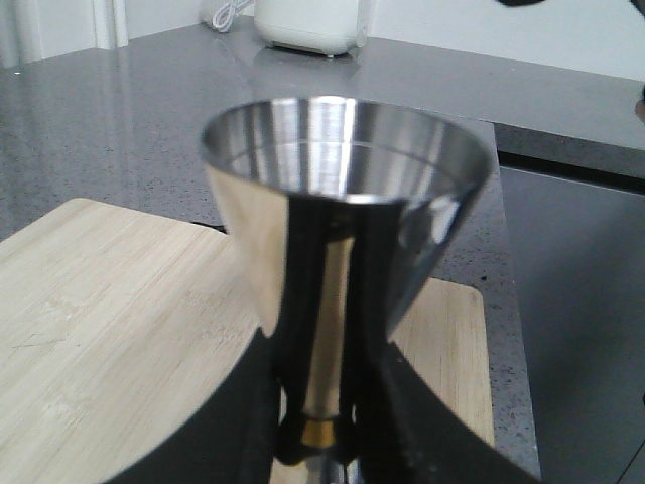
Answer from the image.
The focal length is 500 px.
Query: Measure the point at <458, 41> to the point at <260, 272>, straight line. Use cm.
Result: 123
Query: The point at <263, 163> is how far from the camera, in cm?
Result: 10
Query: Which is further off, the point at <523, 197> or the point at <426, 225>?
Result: point at <523, 197>
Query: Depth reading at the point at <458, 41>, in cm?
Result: 118
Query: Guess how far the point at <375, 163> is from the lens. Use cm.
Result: 10
